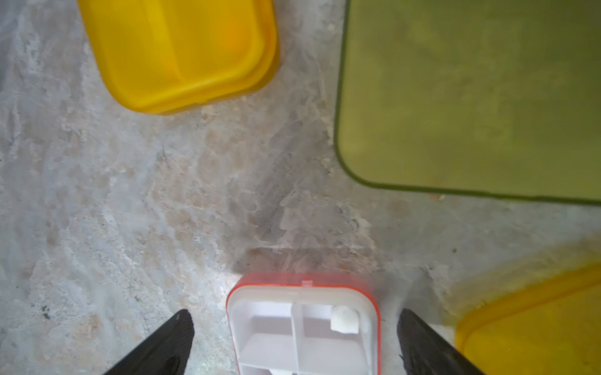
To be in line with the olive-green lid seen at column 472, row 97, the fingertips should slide 6.3 centimeters right.
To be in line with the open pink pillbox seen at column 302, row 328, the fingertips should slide 0.5 centimeters right.
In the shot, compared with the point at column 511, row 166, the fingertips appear lower.
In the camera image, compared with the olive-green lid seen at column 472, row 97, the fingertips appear lower.
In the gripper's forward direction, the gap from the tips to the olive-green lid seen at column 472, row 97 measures 1.9 centimeters.
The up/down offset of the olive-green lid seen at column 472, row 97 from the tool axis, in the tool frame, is 8.5 centimeters up.
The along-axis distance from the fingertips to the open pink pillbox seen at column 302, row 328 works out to 0.6 centimeters.
